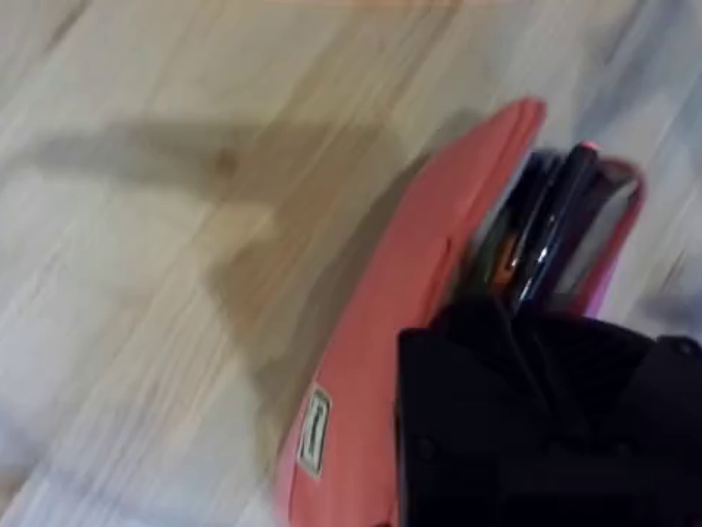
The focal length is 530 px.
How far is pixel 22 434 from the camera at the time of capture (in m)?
0.24

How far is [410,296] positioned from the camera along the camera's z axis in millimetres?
189

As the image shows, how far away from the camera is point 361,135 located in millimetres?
262

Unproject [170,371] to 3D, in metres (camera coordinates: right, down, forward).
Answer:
(-0.082, 0.049, 0.251)

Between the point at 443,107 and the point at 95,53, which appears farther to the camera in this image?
the point at 443,107

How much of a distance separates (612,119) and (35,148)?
287 mm

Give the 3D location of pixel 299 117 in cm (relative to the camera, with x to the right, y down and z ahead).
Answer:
(-2.4, -6.9, 25.4)

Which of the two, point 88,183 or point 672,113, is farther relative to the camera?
point 672,113

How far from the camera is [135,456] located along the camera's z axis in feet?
0.82

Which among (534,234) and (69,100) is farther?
(69,100)

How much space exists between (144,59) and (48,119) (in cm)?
4.6

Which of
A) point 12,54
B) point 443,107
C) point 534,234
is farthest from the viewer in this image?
point 443,107

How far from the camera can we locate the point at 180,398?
253 mm

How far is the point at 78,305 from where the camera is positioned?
0.24 metres

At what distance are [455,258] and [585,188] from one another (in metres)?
0.07

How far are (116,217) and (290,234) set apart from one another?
0.07 m

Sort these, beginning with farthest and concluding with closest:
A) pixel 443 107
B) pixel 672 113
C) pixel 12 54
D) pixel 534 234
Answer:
1. pixel 672 113
2. pixel 443 107
3. pixel 12 54
4. pixel 534 234

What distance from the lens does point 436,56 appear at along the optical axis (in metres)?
0.27

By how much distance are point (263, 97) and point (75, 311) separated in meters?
0.13

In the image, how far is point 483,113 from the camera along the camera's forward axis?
275 millimetres

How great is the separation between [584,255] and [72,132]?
0.22m

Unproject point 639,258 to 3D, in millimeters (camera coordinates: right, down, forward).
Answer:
(171, -3, 304)

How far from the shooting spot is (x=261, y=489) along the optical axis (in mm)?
265
